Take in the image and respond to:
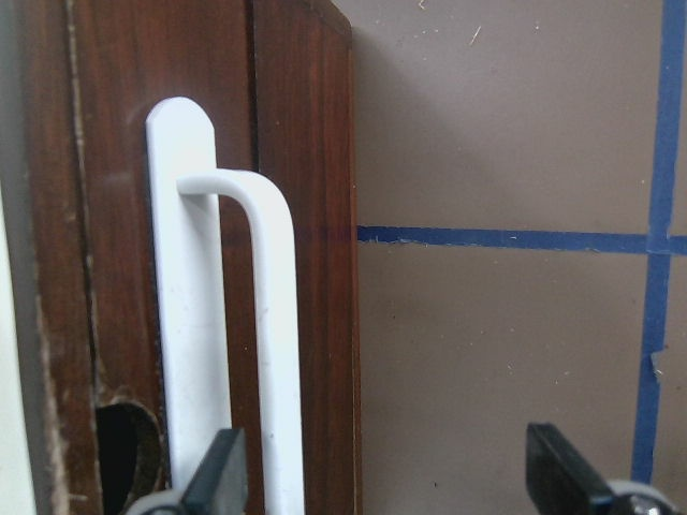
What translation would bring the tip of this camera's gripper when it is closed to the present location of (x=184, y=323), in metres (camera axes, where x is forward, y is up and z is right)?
(-0.009, 0.039, -0.061)

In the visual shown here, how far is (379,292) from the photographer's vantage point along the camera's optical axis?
0.305 meters

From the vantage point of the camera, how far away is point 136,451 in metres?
0.143

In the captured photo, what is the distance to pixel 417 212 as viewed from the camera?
291 millimetres

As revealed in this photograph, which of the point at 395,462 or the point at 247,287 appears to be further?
the point at 395,462

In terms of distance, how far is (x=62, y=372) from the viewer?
118mm

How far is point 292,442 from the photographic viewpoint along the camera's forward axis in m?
0.148

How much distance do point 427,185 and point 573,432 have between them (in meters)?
0.159

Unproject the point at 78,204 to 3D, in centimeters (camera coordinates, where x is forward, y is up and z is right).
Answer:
(12.1, 1.2, -6.6)

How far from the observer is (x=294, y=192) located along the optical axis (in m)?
0.225

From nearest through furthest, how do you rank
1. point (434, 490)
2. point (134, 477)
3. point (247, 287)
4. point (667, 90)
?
point (134, 477) < point (247, 287) < point (667, 90) < point (434, 490)

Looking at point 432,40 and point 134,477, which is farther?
point 432,40

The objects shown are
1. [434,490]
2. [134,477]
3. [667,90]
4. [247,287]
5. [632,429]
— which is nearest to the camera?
[134,477]

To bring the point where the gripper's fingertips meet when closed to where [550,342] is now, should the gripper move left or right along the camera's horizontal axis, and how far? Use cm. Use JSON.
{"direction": "right", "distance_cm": 9.9}

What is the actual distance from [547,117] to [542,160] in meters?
0.022

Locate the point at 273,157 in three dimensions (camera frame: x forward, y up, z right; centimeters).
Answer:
(20.6, 4.0, -3.2)

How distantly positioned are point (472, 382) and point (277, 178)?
16.8 centimetres

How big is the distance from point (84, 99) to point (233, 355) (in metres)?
0.100

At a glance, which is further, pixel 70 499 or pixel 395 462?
pixel 395 462

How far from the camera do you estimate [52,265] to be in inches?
4.55

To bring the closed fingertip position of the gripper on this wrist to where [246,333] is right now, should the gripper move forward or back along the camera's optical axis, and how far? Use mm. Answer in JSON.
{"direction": "forward", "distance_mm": 29}

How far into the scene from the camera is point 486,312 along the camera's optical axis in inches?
11.12

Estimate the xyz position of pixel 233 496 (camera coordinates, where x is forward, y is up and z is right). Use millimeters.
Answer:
(113, -56, -27)

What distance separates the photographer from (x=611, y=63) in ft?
0.806

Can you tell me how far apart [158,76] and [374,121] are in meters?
0.167

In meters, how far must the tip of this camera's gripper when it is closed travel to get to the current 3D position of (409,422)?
0.156

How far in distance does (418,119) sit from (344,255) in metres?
0.089
